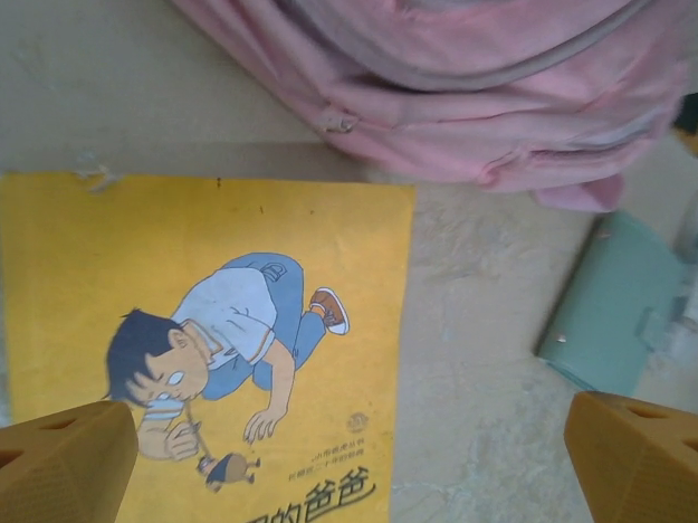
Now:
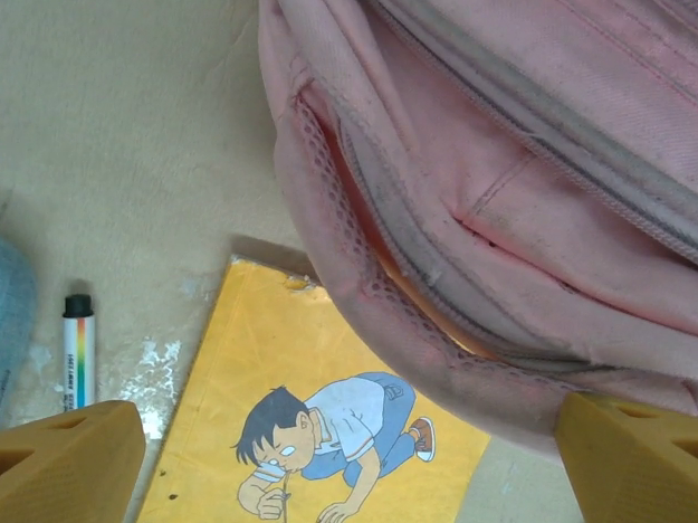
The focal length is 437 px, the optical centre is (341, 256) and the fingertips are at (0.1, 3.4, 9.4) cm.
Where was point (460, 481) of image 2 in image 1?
[389, 341]
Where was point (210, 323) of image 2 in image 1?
[4, 267]
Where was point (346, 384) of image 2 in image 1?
[214, 281]
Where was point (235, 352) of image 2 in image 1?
[53, 290]
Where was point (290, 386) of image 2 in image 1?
[145, 305]
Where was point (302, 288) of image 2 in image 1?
[102, 184]
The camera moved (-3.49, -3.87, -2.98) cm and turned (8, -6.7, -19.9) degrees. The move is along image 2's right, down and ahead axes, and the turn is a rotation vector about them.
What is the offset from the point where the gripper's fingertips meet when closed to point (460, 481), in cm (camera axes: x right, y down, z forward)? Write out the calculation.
Match in image 1: (389, 341)
Lens distortion: small
Without the rotation = (389, 341) rotated by (-8, 6.7, 19.9) degrees = (399, 429)
Disparity in x = 399 − 460 = -61 px
Pixels from centre = 399 − 341 = 58 px
Depth = (focal length × move right − pixels from centre × move ahead) / disparity = (437 × (-3.49) − 58 × (-2.98)) / (-61) = (-1525.13 − (-172.84)) / (-61) = -1352.29 / (-61) = 22.2 cm
Right of the camera = (x − centre x) × depth / focal length = (460 − 341) × 22.2 / 437 = 6.0 cm
Down from the camera = (y − centre y) × depth / focal length = (481 − 256) × 22.2 / 437 = 11.4 cm
From the fingertips = (right, down, depth) − fingertips = (6.0, 11.4, 22.2) − (0.1, 3.4, 9.4) = (5.9, 8.0, 12.8) cm
Between the fingers? no
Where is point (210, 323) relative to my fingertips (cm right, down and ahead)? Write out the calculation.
Match in image 1: (4, 267)
Lens distortion: small
Without the rotation = (4, 267) rotated by (-8, 6.7, 19.9) degrees = (84, 226)
Disparity in x = 84 − 210 = -126 px
Pixels from centre = 84 − 341 = -257 px
Depth = (focal length × move right − pixels from centre × move ahead) / disparity = (437 × (-3.49) − (-257) × (-2.98)) / (-126) = (-1525.13 − 765.86) / (-126) = -2290.99 / (-126) = 18.2 cm
Right of the camera = (x − centre x) × depth / focal length = (210 − 341) × 18.2 / 437 = -5.5 cm
Down from the camera = (y − centre y) × depth / focal length = (323 − 256) × 18.2 / 437 = 2.8 cm
From the fingertips = (right, down, depth) − fingertips = (-5.5, 2.8, 18.2) − (0.1, 3.4, 9.4) = (-5.6, -0.6, 8.8) cm
Between the fingers? no
